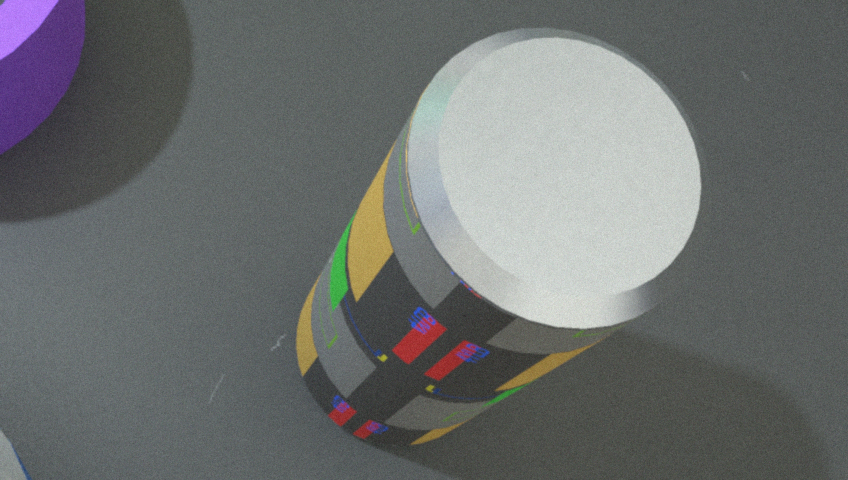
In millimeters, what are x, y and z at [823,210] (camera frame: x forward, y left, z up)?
(357, -124, 9)

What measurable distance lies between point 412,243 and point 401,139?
18 mm

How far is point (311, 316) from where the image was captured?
0.276m

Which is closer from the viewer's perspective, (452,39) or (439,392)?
(439,392)

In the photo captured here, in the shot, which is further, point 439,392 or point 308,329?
point 308,329

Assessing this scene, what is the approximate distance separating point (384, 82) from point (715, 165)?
10.5 centimetres

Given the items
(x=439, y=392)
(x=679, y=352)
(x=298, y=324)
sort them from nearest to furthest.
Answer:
(x=439, y=392) → (x=298, y=324) → (x=679, y=352)

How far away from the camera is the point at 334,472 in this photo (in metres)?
0.296

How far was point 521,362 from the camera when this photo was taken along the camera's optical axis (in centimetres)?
20.5

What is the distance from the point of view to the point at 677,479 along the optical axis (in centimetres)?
31.8

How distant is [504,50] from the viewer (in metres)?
0.190

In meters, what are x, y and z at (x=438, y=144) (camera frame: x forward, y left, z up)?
(0.182, -0.002, 0.015)

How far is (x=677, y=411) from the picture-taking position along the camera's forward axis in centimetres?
32.4

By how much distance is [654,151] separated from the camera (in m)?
0.191

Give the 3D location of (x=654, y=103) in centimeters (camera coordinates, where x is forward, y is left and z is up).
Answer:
(19.4, -3.9, 2.3)

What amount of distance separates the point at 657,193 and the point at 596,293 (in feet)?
0.070

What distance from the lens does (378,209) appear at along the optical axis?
20.4 cm

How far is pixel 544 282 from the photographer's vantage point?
0.586 ft

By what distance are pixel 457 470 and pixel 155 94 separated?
130mm

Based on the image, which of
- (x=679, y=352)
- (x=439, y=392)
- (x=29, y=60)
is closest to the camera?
(x=439, y=392)

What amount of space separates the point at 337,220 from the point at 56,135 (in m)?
0.078

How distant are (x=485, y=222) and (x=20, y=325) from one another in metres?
0.157

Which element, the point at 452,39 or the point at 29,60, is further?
the point at 452,39
